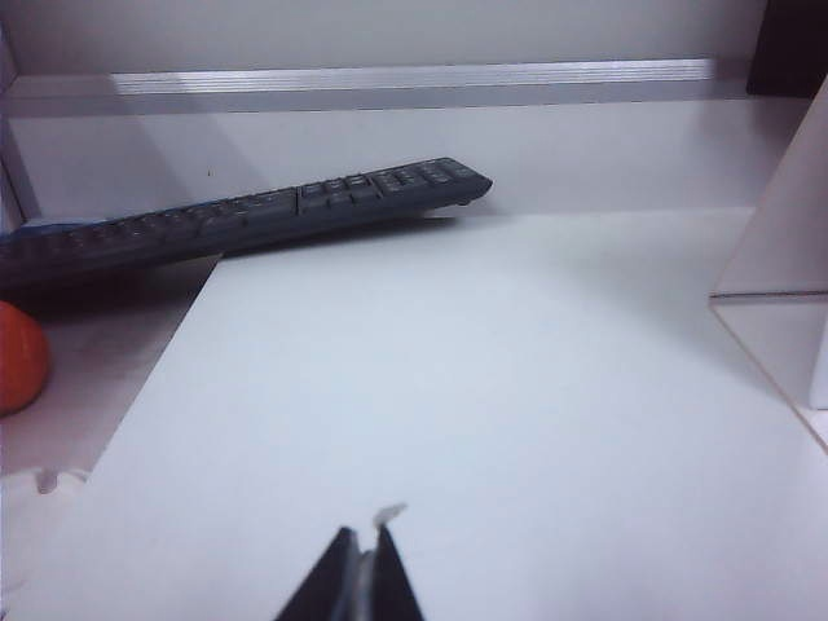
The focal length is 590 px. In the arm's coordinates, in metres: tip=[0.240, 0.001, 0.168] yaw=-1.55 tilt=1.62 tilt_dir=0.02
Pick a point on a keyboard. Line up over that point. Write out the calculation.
Keyboard: at (247, 221)
Spot straight below the gripper: below the image
Gap right in the image ≈ -0.126 m
Gap up in the image ≈ 0.347 m
Image right, in the arm's axes = (cos(yaw), sin(yaw)) = (cos(-1.55), sin(-1.55)) = (0.021, -1.000)
Image up, in the arm's axes = (-sin(yaw), cos(yaw)) = (1.000, 0.021)
Move = gap right × image right + gap up × image up = -0.126 × (0.021, -1.000) + 0.347 × (1.000, 0.021) = (0.344, 0.133) m
Goal = tip + move = (0.240, 0.001) + (0.344, 0.133) = (0.584, 0.134) m
Length of the move = √(0.344² + 0.133²) = 0.369 m
Already lined up (within 0.02 m)? 0.369 ≥ 0.02, so no
